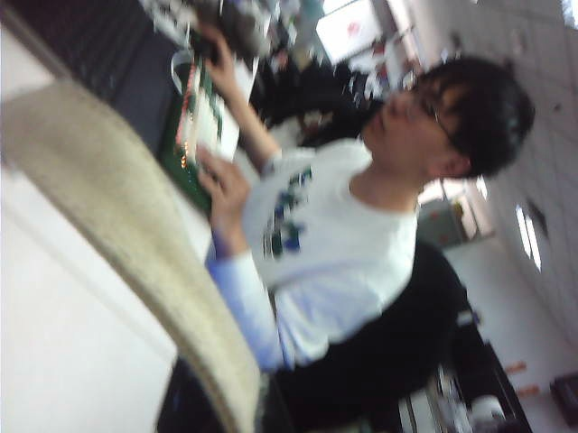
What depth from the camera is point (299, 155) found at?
3.282 ft

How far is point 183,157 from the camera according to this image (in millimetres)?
621

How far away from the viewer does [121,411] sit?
373 mm

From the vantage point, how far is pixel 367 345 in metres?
0.859

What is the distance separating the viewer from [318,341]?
740 millimetres

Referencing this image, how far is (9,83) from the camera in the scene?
0.398 m

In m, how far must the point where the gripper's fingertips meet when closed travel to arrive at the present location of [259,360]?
0.676

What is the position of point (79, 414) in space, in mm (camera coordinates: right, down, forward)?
(-176, 160, 333)

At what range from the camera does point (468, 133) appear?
2.129 ft

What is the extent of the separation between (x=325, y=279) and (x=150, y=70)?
46.0 cm

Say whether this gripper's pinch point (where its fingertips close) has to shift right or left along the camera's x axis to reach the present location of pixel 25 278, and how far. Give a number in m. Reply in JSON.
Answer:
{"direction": "left", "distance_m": 0.211}

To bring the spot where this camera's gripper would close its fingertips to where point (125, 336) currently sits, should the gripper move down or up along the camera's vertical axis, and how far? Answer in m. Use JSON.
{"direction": "down", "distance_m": 0.083}

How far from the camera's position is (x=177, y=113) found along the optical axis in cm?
67.3

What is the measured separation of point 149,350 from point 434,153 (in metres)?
0.524

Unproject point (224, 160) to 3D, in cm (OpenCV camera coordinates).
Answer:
(-11.8, -9.4, 66.7)

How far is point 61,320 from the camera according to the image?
0.352 meters

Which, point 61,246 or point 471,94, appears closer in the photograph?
point 61,246

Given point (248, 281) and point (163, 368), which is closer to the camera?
point (163, 368)

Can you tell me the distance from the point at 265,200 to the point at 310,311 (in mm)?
284

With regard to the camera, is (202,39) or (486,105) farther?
(202,39)

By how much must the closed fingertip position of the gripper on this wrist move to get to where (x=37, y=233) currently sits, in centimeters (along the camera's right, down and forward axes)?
(-21.9, -2.4, 26.8)

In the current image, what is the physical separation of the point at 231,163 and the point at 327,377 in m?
0.488

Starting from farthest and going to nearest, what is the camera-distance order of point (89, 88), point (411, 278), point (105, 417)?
point (411, 278) > point (89, 88) > point (105, 417)

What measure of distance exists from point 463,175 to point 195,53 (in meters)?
0.607

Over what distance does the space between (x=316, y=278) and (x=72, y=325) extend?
445 mm

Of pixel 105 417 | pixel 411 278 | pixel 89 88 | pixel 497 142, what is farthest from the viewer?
pixel 411 278

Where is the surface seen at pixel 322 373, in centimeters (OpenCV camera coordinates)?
(5.4, 32.5, 85.3)
